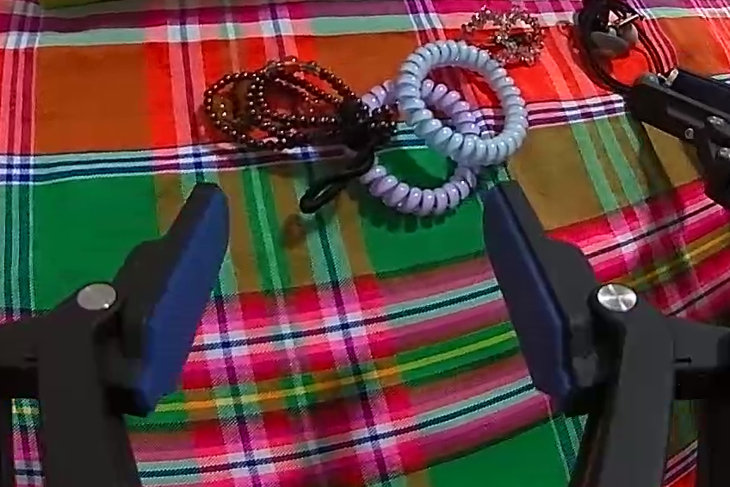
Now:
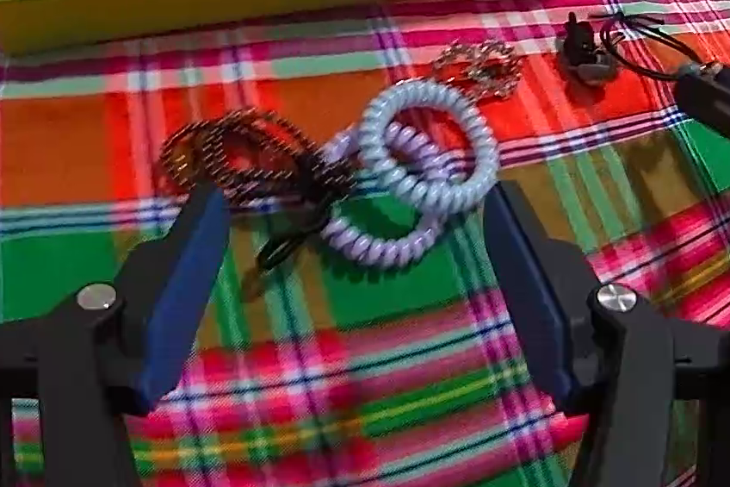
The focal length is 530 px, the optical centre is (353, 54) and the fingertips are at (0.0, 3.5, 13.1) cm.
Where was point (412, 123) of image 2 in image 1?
[444, 81]
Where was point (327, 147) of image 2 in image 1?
[366, 99]
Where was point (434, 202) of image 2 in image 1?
[469, 153]
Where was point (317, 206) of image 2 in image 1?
[359, 152]
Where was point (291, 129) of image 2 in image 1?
[332, 80]
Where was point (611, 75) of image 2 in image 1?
[628, 48]
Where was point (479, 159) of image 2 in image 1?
[509, 116]
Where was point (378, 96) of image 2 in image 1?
[415, 52]
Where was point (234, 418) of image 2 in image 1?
[273, 364]
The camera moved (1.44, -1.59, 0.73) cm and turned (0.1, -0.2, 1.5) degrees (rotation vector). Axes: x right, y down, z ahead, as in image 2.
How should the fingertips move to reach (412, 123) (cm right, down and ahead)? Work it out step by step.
Match in image 1: (444, 81)
Lens distortion: small
Corrected for the turn = (444, 81) rotated by (-0.1, 0.2, -1.5) degrees = (447, 80)
Shift in y = 80 - 123 = -43 px
Pixels from centre = 80 - 54 = 26 px
Depth = (focal length * move down - pixels from centre * move ahead) / shift = (530 * (-1.59) - 26 * 0.73) / (-43) = (-842.7 - 18.98) / (-43) = -861.68 / (-43) = 20.0 cm
Right of the camera = (x - centre x) * depth / focal length = (412 - 353) * 20.0 / 530 = 2.2 cm
Down from the camera = (y - centre y) * depth / focal length = (123 - 54) * 20.0 / 530 = 2.6 cm
From the fingertips = (right, down, depth) - fingertips = (2.2, 2.6, 20.0) - (0.0, 3.5, 13.1) = (2.2, -0.9, 6.9) cm
Between the fingers? no
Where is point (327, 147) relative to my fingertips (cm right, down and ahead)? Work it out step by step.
Match in image 1: (366, 99)
Lens distortion: small
Corrected for the turn = (366, 99) rotated by (-0.1, 0.2, -1.5) degrees = (369, 100)
Shift in y = 100 - 147 = -47 px
Pixels from centre = 100 - 54 = 46 px
Depth = (focal length * move down - pixels from centre * move ahead) / shift = (530 * (-1.59) - 46 * 0.73) / (-47) = (-842.7 - 33.58) / (-47) = -876.28 / (-47) = 18.6 cm
Right of the camera = (x - centre x) * depth / focal length = (327 - 353) * 18.6 / 530 = -0.9 cm
Down from the camera = (y - centre y) * depth / focal length = (147 - 54) * 18.6 / 530 = 3.3 cm
From the fingertips = (right, down, depth) - fingertips = (-0.9, 3.3, 18.6) - (0.0, 3.5, 13.1) = (-0.9, -0.2, 5.5) cm
Between the fingers? no
